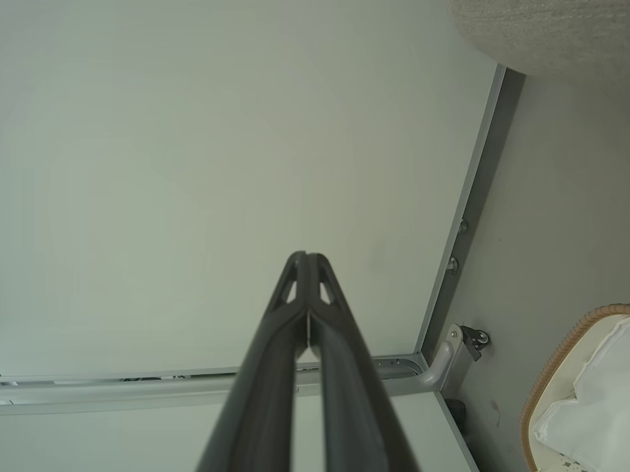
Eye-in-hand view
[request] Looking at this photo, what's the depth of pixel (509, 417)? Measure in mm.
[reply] 686 mm
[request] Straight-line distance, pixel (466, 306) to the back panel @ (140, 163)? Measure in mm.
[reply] 822 mm
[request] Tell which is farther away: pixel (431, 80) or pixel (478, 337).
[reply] pixel (478, 337)
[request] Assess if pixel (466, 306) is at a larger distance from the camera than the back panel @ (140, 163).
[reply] yep
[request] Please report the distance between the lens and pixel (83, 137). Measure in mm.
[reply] 549 mm
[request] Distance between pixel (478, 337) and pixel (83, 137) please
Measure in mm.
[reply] 906 mm
